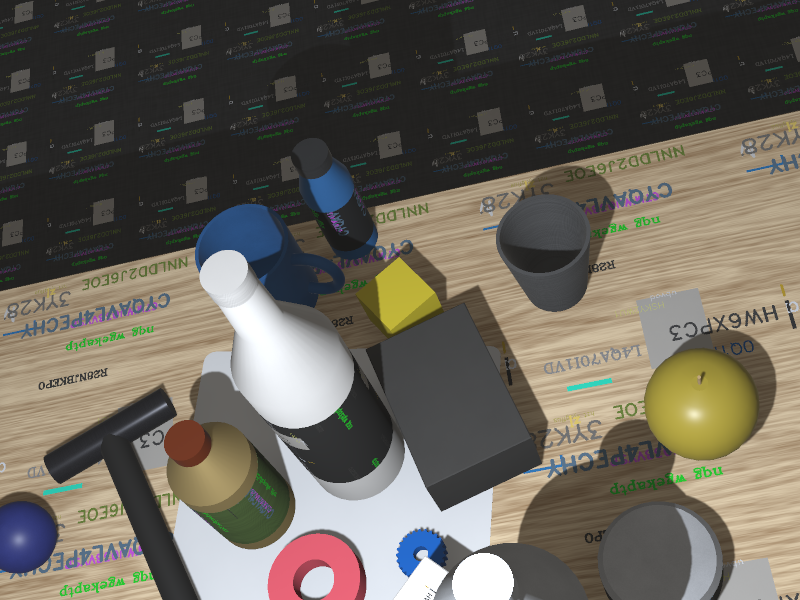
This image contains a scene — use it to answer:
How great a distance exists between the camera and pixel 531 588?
0.640 meters

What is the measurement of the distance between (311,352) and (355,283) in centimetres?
26.9

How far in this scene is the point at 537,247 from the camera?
102.5 cm

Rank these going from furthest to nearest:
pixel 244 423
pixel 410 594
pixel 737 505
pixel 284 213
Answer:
1. pixel 284 213
2. pixel 244 423
3. pixel 737 505
4. pixel 410 594

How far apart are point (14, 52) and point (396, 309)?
6.051ft

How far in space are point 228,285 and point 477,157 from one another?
4.922ft

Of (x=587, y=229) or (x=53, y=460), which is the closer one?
(x=587, y=229)

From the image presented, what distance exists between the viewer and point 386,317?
1001 millimetres

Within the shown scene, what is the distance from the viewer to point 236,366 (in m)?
0.827

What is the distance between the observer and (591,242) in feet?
3.422

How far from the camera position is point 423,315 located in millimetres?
1013

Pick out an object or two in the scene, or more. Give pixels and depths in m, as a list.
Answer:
- can (660, 555): 0.876 m
- bottle (228, 483): 0.893 m

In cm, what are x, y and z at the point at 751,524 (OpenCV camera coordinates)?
(25.0, 16.0, 90.7)

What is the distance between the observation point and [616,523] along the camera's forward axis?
0.894 m

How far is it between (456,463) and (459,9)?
62.65 inches

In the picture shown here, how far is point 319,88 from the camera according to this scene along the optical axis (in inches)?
92.86

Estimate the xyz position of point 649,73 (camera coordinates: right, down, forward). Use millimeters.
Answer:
(431, -392, 2200)

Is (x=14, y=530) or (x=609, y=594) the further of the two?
(x=14, y=530)
